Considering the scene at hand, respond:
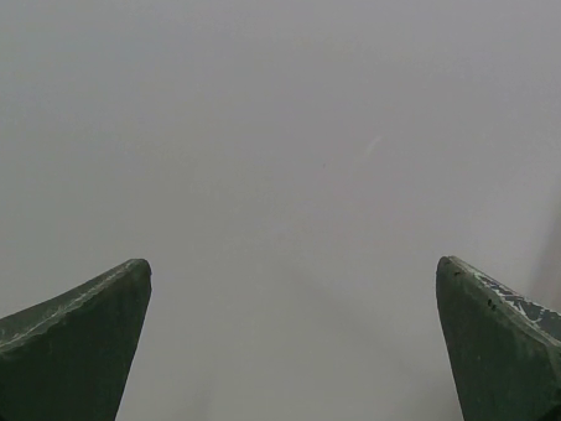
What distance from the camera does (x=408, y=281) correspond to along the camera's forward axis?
34.6 cm

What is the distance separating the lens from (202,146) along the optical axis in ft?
0.929

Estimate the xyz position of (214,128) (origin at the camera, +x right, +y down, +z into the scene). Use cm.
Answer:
(-3.8, -4.8, 28.1)

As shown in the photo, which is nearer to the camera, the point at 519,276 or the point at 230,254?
the point at 230,254

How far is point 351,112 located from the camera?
29.2cm

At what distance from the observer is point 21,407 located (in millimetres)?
88

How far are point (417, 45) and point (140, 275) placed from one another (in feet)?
0.732

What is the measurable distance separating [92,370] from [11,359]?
32mm

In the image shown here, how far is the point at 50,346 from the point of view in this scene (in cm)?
9.6

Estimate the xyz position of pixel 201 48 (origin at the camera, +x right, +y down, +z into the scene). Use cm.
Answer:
(-4.3, -8.9, 26.4)

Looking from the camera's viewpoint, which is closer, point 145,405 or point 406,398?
point 145,405

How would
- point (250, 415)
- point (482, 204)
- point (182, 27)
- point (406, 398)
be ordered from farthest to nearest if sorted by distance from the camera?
point (406, 398)
point (250, 415)
point (482, 204)
point (182, 27)

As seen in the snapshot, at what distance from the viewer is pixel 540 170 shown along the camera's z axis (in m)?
0.336

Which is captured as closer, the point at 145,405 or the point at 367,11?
the point at 367,11

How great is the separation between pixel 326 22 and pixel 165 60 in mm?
93

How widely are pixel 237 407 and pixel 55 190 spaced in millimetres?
198

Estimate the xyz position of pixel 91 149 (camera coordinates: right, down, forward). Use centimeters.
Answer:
(-10.4, -3.4, 27.4)

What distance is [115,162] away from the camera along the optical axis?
0.278 meters

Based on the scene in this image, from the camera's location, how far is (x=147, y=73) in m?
0.264

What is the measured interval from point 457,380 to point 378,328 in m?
0.237

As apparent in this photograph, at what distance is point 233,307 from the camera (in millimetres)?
326

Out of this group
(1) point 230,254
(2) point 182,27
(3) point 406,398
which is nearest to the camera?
(2) point 182,27

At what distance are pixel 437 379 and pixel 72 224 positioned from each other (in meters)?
0.300
